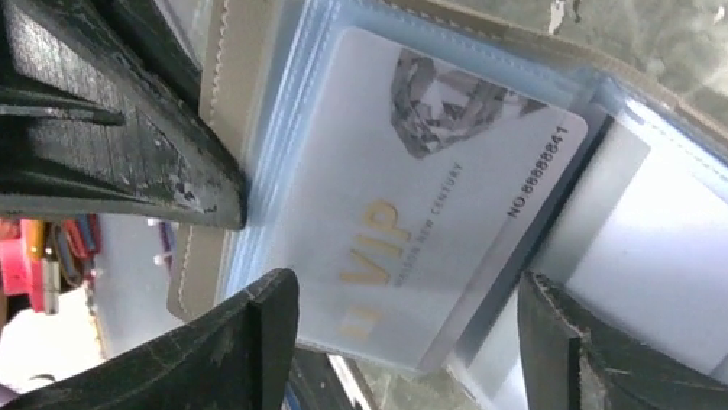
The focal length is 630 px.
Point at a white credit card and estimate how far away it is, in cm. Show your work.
Pixel: (434, 154)
Edge pixels: (296, 171), (509, 255)
Apparent size = sqrt((509 - 296)^2 + (255 - 171)^2) = 229 px
True size: about 5.2 cm
Depth = focal length * true size / apparent size = 630 * 5.2 / 229 = 14.3 cm
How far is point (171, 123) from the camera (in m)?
0.139
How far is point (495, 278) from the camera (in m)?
0.152
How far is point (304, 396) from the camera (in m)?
0.311
